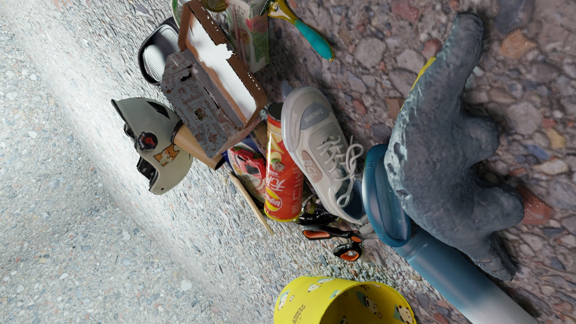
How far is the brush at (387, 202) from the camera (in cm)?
55.8
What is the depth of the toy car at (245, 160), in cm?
81.3
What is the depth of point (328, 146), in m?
0.577
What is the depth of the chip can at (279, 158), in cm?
71.0
